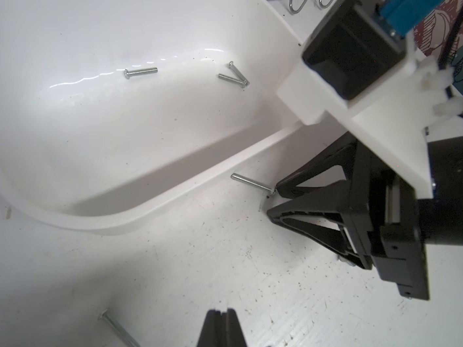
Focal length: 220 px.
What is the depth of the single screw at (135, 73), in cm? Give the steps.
Real span ~ 3.1 cm
Edge pixels: (124, 74), (156, 72)
Span in the image = sqrt((156 - 124)**2 + (74 - 72)**2) = 32 px
Distance from the camera = focal length * real span / span in the image = 220 * 3.1 / 32 = 21.3 cm
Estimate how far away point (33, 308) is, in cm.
13.6
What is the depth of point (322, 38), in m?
0.09
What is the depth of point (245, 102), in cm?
24.8
